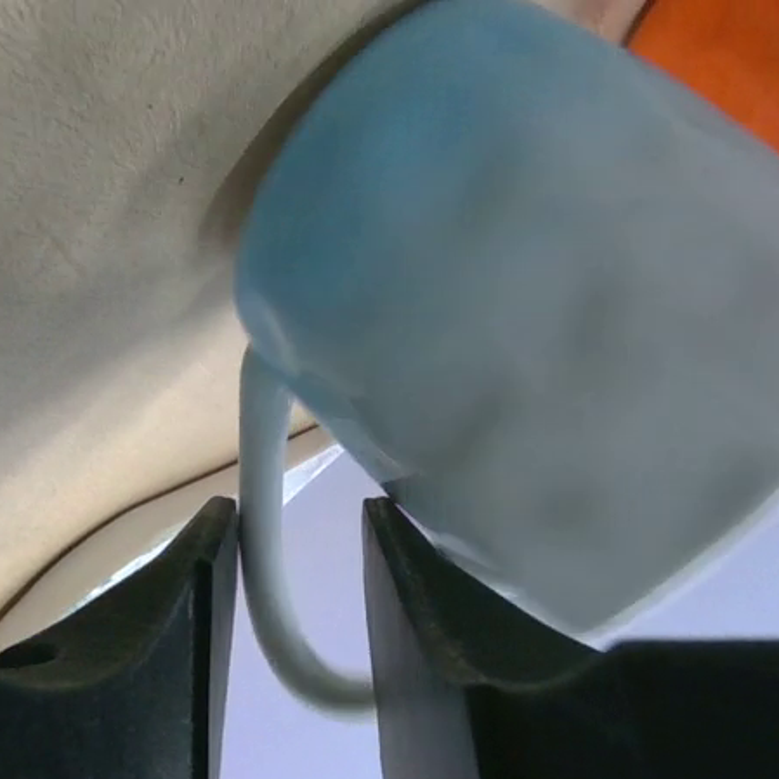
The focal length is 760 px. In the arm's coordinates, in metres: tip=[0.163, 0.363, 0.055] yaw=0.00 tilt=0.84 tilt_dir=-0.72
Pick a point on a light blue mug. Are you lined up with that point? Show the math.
Light blue mug: pixel (583, 320)
Spot straight below the gripper: (149, 326)
Error right in the image ≈ 0.044 m
Error up in the image ≈ 0.051 m
Image right, in the arm's axes = (cos(yaw), sin(yaw)) = (cos(0.00), sin(0.00)) = (1.000, 0.000)
Image up, in the arm's axes = (-sin(yaw), cos(yaw)) = (0.000, 1.000)
Move = error right * image right + error up * image up = 0.044 * (1.000, 0.000) + 0.051 * (0.000, 1.000) = (0.044, 0.051) m
New position = tip + move = (0.163, 0.363) + (0.044, 0.051) = (0.207, 0.414) m
Distance to move = sqrt(0.044^2 + 0.051^2) = 0.067 m
Lined up (within 0.02 m)? 0.067 >= 0.02, so no
